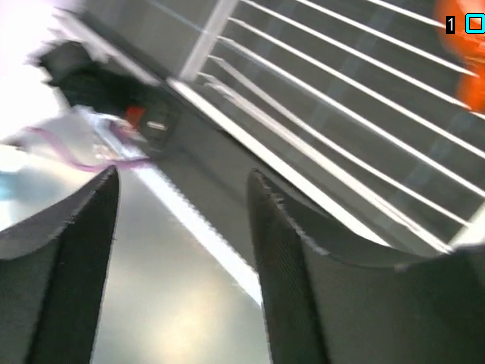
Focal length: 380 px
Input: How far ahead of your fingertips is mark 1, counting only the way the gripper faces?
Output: 119 millimetres.
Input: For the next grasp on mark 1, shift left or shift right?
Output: Right.
